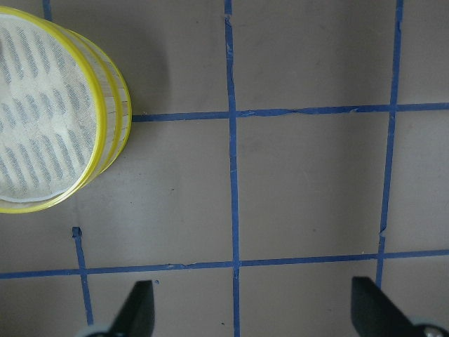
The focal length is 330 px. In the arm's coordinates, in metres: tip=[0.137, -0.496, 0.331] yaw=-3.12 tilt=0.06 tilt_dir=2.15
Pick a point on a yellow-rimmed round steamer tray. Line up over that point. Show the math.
Yellow-rimmed round steamer tray: pixel (66, 104)
Spot straight below the gripper: (227, 171)
Offset right in the picture ~ -0.188 m
Offset up in the picture ~ 0.099 m
Picture right, in the arm's axes = (cos(yaw), sin(yaw)) = (cos(-3.12), sin(-3.12)) = (-1.000, -0.022)
Picture up, in the arm's axes = (-sin(yaw), cos(yaw)) = (0.022, -1.000)
Move = offset right * picture right + offset up * picture up = -0.188 * (-1.000, -0.022) + 0.099 * (0.022, -1.000) = (0.190, -0.095) m
New position = tip + move = (0.137, -0.496) + (0.190, -0.095) = (0.327, -0.591) m
Distance to move = sqrt(0.190**2 + (-0.095)**2) = 0.212 m
Lined up before moving (within 0.02 m)? 0.212 >= 0.02, so no
